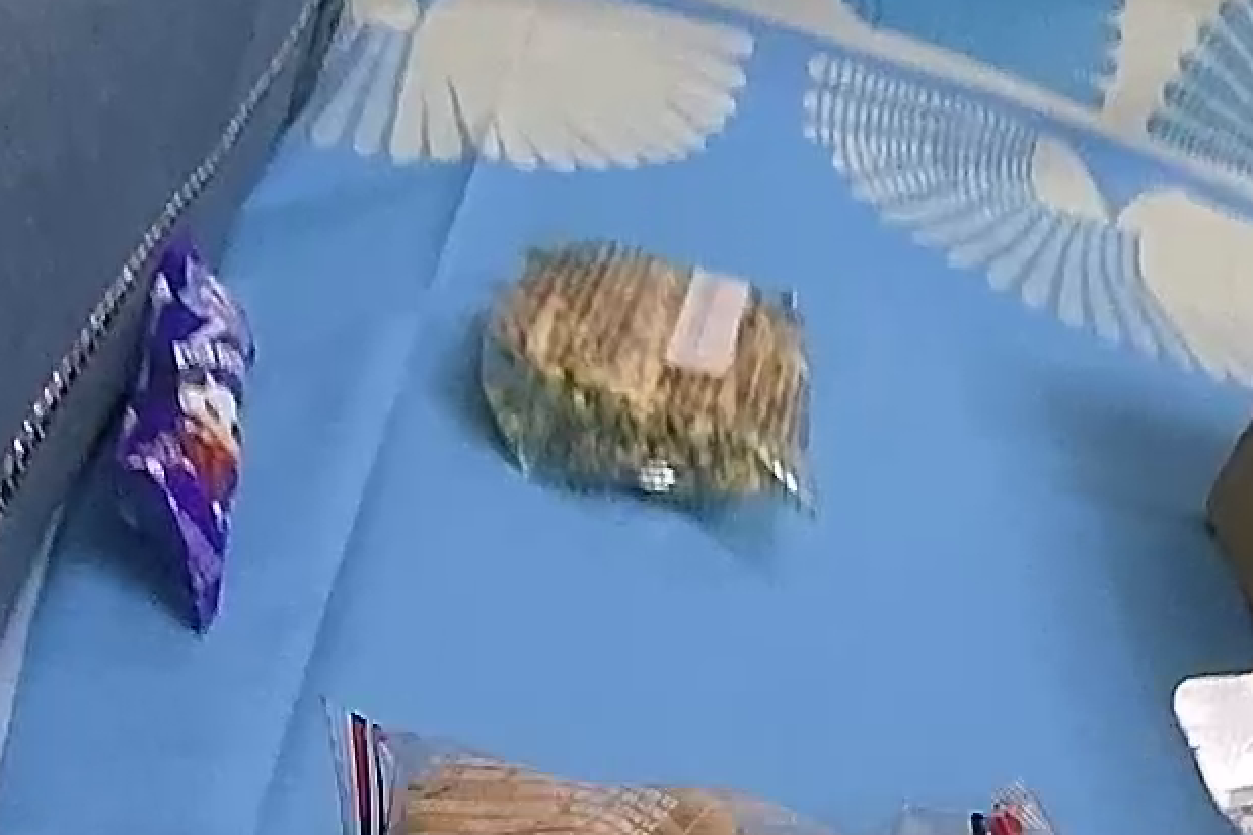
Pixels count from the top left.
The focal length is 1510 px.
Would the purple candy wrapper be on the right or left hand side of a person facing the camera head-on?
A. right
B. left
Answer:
A
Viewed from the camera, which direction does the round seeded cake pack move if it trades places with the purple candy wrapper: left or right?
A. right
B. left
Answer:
B
